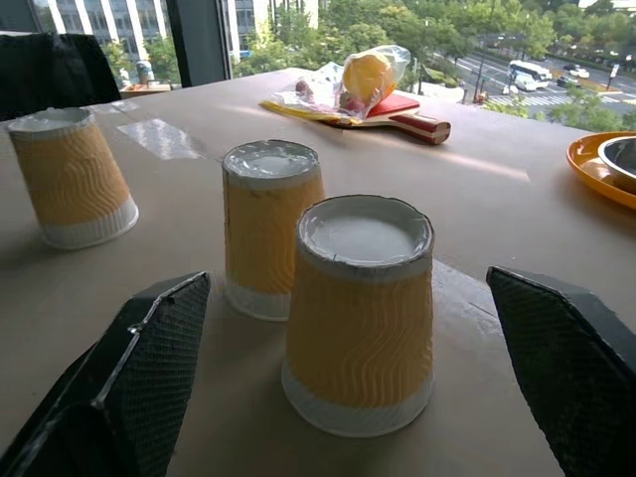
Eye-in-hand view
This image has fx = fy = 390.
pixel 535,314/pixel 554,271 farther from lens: pixel 554,271
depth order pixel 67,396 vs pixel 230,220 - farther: pixel 230,220
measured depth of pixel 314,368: 16.8 cm
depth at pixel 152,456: 6.8 cm
